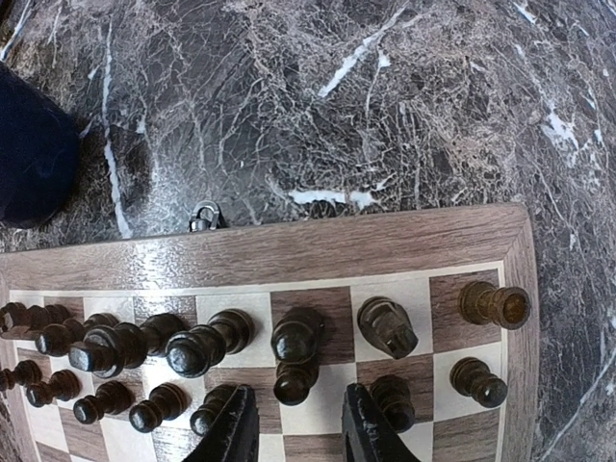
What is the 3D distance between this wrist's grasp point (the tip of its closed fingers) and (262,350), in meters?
0.032

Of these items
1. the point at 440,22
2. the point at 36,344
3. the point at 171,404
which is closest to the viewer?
the point at 36,344

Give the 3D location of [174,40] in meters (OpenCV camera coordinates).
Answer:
(-0.078, -0.120, 0.174)

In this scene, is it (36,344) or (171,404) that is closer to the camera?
(36,344)

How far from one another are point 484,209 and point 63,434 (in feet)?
0.777

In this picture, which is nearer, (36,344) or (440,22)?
(36,344)

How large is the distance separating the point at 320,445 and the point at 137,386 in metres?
0.083

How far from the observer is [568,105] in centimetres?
14.5

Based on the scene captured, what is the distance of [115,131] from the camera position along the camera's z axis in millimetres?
169

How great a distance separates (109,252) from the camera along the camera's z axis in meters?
0.133

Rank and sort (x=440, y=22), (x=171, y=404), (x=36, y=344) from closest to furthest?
1. (x=36, y=344)
2. (x=171, y=404)
3. (x=440, y=22)

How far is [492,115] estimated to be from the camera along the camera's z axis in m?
0.149

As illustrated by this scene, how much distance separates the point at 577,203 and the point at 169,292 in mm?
212

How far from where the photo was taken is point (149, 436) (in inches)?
4.76

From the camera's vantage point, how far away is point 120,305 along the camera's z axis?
0.130 meters

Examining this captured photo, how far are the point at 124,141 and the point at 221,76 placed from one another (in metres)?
0.067

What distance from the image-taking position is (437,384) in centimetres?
11.3

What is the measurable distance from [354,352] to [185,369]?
0.066m

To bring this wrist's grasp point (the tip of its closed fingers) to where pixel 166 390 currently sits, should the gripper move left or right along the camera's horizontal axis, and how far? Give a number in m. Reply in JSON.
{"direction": "left", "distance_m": 0.055}

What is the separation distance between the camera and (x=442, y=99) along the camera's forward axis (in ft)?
0.501

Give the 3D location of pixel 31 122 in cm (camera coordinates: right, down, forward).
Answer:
(-13.3, -5.4, 12.0)

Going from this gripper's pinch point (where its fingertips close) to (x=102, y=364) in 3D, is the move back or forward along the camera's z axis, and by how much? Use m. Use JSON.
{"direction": "back", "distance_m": 0.018}

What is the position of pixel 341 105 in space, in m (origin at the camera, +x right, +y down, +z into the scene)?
(0.021, -0.064, 0.157)

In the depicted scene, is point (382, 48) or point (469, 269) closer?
point (469, 269)

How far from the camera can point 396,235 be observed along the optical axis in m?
0.123

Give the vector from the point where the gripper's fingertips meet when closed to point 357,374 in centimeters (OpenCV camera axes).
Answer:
(2.2, 0.3, 2.4)

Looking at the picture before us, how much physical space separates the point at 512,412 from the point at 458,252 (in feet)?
0.252
